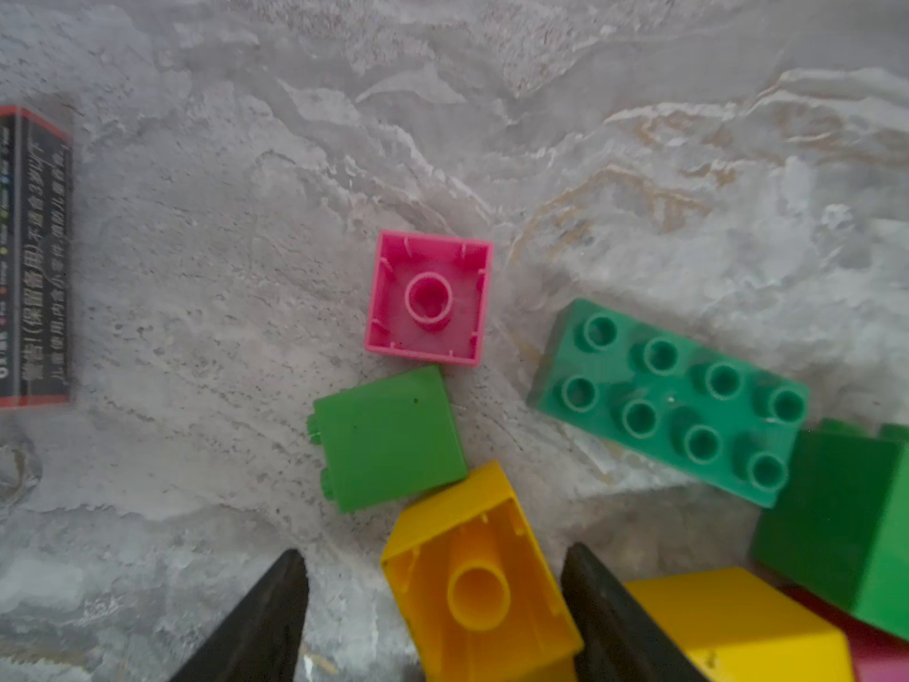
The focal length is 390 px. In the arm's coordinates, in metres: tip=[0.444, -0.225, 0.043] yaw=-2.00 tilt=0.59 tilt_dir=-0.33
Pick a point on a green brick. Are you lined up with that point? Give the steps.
Green brick: pixel (389, 437)
Spot straight below the gripper: (429, 572)
Error right in the picture: about -0.013 m
Error up in the picture: about 0.029 m
Picture right, in the arm's axes = (cos(yaw), sin(yaw)) = (cos(-2.00), sin(-2.00)) = (-0.416, -0.909)
Picture up, in the arm's axes = (-sin(yaw), cos(yaw)) = (0.909, -0.416)
Move = error right * picture right + error up * picture up = -0.013 * (-0.416, -0.909) + 0.029 * (0.909, -0.416) = (0.032, 0.000) m
New position = tip + move = (0.444, -0.225) + (0.032, 0.000) = (0.476, -0.225) m
Length of the move = sqrt(0.032^2 + 0.000^2) = 0.032 m
Lined up (within 0.02 m)? 0.032 >= 0.02, so no
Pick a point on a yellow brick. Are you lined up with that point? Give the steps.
Yellow brick: pixel (477, 589)
Spot straight below the gripper: (429, 572)
Error right in the picture: about 0.010 m
Error up in the picture: about 0.001 m
Picture right, in the arm's axes = (cos(yaw), sin(yaw)) = (cos(-2.00), sin(-2.00)) = (-0.416, -0.909)
Picture up, in the arm's axes = (-sin(yaw), cos(yaw)) = (0.909, -0.416)
Move = error right * picture right + error up * picture up = 0.010 * (-0.416, -0.909) + 0.001 * (0.909, -0.416) = (-0.003, -0.010) m
New position = tip + move = (0.444, -0.225) + (-0.003, -0.010) = (0.441, -0.235) m
Length of the move = sqrt((-0.003)^2 + (-0.010)^2) = 0.010 m
Lined up (within 0.02 m)? 0.010 < 0.02, so yes
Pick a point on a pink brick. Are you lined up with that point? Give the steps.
Pink brick: pixel (429, 297)
Spot straight below the gripper: (429, 572)
Error right in the picture: about -0.001 m
Error up in the picture: about 0.067 m
Picture right, in the arm's axes = (cos(yaw), sin(yaw)) = (cos(-2.00), sin(-2.00)) = (-0.416, -0.909)
Picture up, in the arm's axes = (-sin(yaw), cos(yaw)) = (0.909, -0.416)
Move = error right * picture right + error up * picture up = -0.001 * (-0.416, -0.909) + 0.067 * (0.909, -0.416) = (0.061, -0.027) m
New position = tip + move = (0.444, -0.225) + (0.061, -0.027) = (0.505, -0.252) m
Length of the move = sqrt(0.061^2 + (-0.027)^2) = 0.067 m
Lined up (within 0.02 m)? 0.067 >= 0.02, so no
